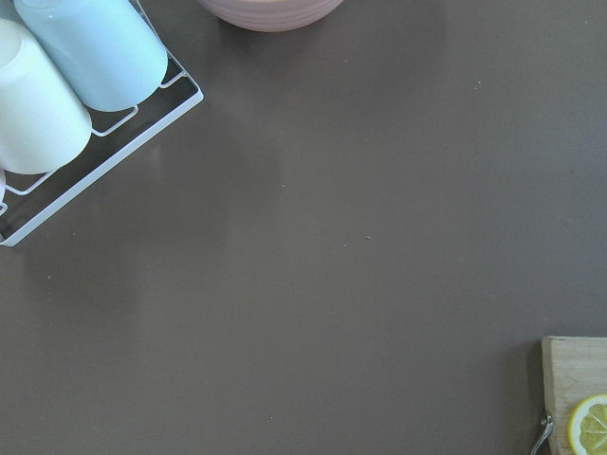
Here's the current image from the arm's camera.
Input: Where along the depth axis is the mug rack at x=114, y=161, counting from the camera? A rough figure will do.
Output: It's 40 cm away.
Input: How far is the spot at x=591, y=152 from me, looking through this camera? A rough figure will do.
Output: Roughly 40 cm.
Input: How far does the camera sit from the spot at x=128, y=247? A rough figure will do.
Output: I'd estimate 40 cm.
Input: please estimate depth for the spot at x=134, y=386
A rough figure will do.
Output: Close to 37 cm.
